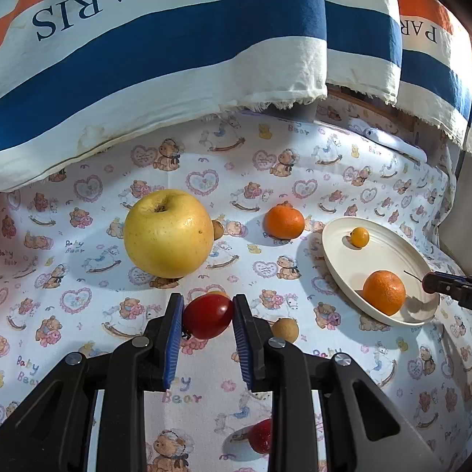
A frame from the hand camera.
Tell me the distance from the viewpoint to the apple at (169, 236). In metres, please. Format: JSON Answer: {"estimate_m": 0.176}
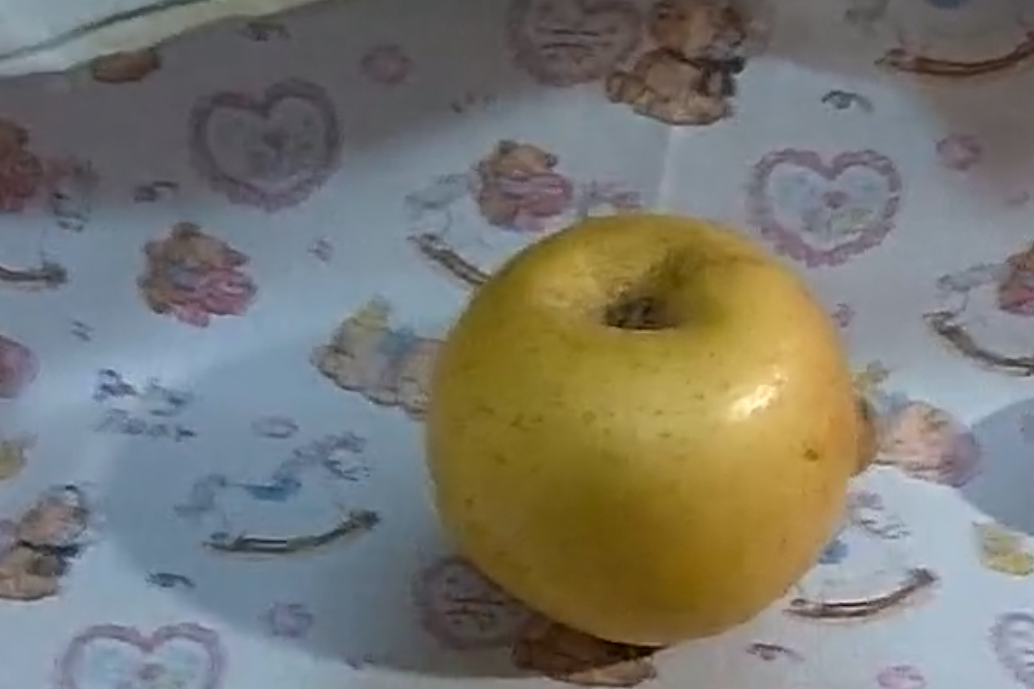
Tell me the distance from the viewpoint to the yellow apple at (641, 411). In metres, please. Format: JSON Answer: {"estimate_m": 0.176}
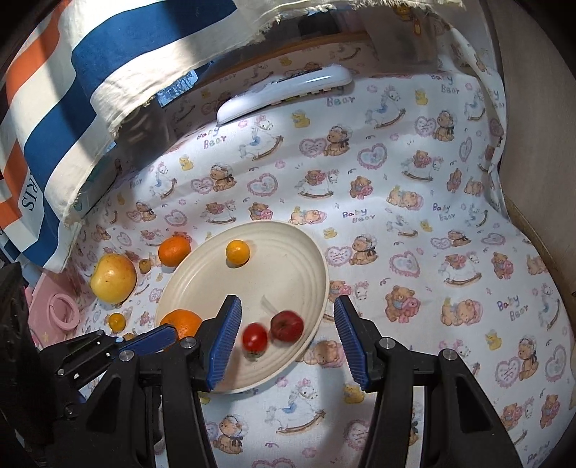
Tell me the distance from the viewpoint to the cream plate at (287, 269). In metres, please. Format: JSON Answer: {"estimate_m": 0.224}
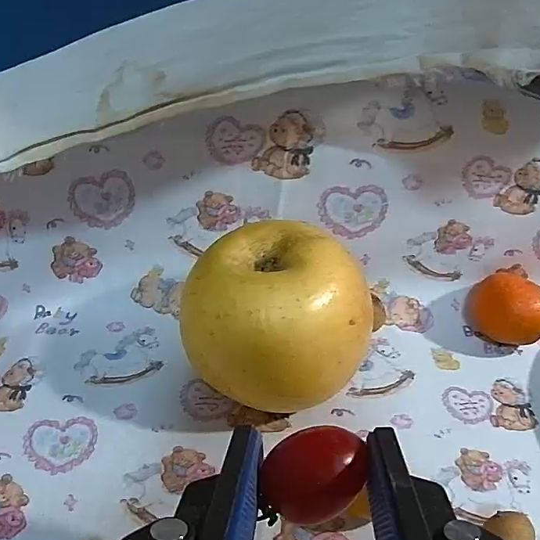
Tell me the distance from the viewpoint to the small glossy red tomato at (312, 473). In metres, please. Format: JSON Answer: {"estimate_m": 0.107}
